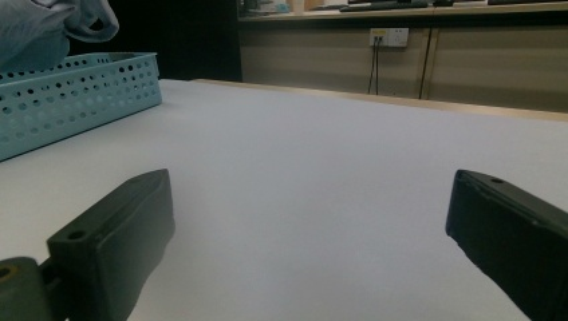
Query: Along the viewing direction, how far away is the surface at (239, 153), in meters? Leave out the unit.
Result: 0.323
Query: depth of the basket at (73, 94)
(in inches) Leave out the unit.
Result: 15.2
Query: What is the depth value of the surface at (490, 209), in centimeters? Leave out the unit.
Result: 7.5
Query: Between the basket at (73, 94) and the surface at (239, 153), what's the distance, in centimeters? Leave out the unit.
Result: 25.4
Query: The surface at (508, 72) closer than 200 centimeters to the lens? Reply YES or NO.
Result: YES
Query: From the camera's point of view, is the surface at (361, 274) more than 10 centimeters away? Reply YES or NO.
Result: YES
